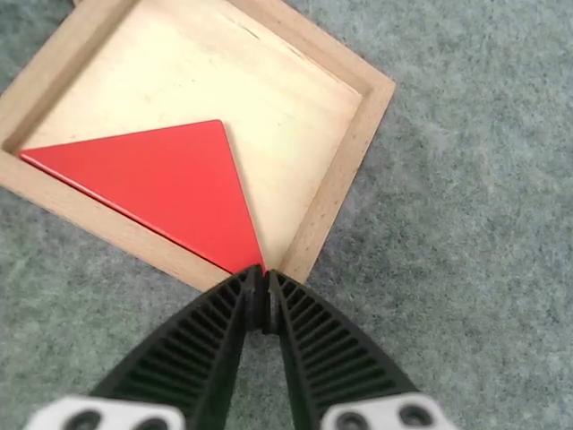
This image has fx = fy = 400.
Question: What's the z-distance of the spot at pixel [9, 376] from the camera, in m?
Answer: I'd say 0.127 m.

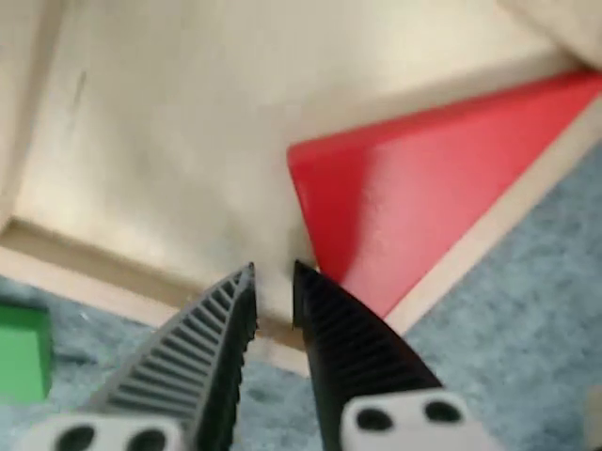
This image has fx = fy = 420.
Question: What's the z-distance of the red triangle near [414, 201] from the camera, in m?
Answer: I'd say 0.107 m.

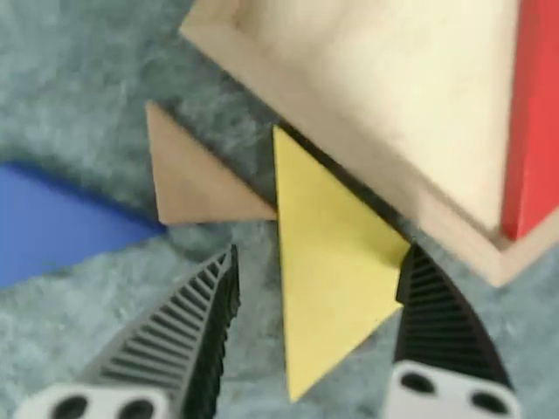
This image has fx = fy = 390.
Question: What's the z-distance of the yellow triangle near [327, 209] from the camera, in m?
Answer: I'd say 0.116 m.

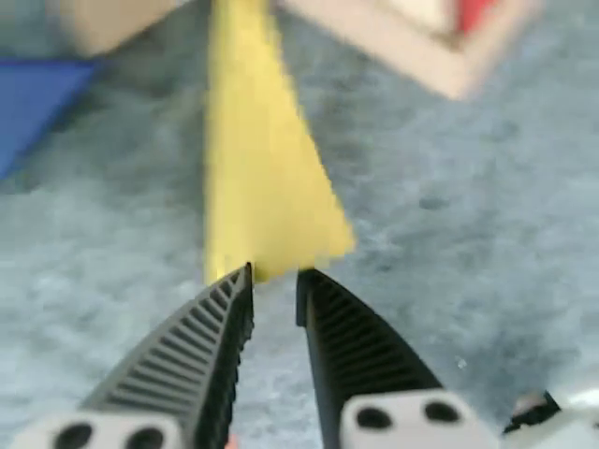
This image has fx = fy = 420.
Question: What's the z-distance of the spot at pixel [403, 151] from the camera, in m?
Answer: I'd say 0.137 m.

